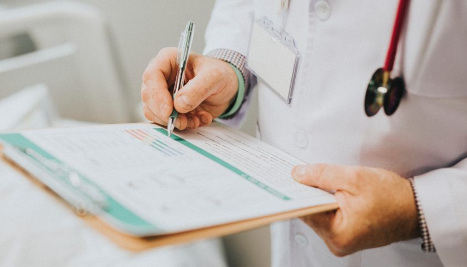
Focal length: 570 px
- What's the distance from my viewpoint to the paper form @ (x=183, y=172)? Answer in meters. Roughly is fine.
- 0.52 m
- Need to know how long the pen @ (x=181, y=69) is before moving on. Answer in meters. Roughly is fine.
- 0.13 m
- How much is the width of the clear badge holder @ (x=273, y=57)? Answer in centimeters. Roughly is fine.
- 6 cm
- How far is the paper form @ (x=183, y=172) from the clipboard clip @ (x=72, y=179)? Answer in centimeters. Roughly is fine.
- 10 cm
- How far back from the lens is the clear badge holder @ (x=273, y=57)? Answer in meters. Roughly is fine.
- 0.64 m
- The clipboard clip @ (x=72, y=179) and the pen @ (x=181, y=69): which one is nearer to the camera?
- the clipboard clip
